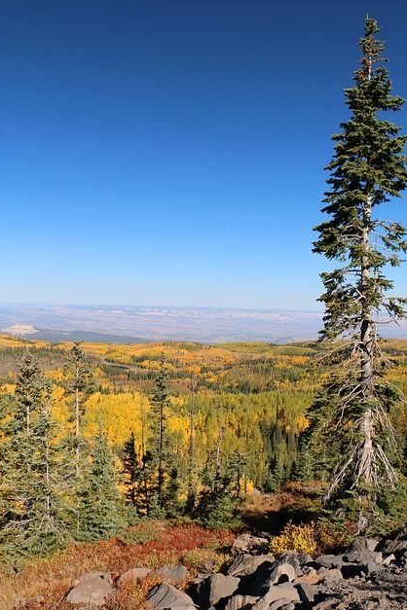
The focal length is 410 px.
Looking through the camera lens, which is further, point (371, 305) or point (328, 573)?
point (371, 305)

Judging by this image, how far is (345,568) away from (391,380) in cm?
676

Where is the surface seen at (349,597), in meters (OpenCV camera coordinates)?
(3.01, 6.06, 8.51)

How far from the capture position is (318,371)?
574 inches

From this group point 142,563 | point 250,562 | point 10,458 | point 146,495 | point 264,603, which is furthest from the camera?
point 146,495

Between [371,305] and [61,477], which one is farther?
[61,477]

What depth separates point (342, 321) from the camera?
568 inches

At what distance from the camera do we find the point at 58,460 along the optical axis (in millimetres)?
18286

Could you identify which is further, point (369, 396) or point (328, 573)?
point (369, 396)

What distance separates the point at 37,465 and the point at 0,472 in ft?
22.2

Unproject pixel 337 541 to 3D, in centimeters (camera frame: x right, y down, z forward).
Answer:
(418, 738, 1286)

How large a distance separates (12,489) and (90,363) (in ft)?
42.1

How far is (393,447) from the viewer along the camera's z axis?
14063mm

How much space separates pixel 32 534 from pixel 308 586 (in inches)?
450

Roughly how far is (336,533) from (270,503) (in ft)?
44.0

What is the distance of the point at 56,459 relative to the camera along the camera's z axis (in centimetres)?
1860

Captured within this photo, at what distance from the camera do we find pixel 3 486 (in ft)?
55.3

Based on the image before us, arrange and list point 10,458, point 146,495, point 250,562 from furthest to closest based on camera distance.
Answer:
point 146,495, point 10,458, point 250,562

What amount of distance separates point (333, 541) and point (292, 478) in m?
52.4

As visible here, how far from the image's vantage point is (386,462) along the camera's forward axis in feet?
45.1

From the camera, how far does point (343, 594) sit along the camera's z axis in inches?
344

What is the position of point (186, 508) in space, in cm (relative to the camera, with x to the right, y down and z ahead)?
(-170, 2045, 4158)

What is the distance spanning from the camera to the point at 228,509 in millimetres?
22186
